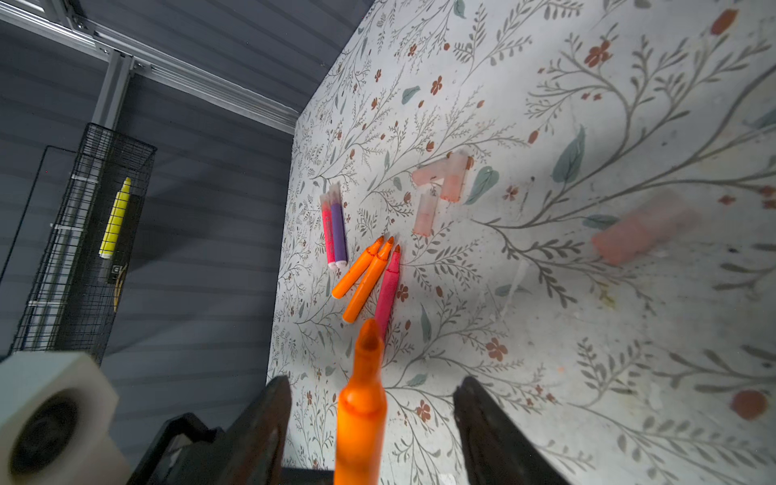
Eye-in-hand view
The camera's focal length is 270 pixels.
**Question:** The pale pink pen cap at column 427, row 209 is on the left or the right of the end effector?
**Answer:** Right.

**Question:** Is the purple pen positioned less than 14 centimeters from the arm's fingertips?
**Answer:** No.

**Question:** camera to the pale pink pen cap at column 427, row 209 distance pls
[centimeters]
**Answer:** 24.4 centimeters.

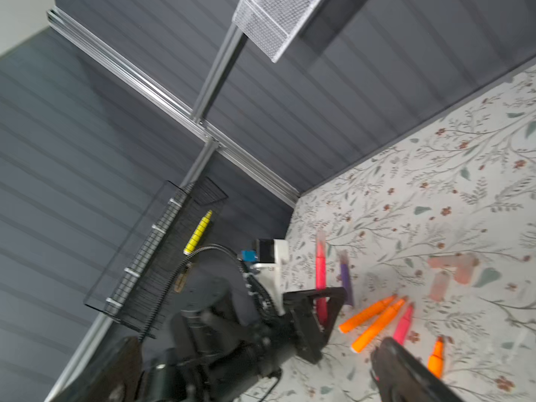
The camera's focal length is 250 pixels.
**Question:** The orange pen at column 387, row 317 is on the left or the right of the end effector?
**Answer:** Right.

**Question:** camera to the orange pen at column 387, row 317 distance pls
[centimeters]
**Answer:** 40.1 centimeters.

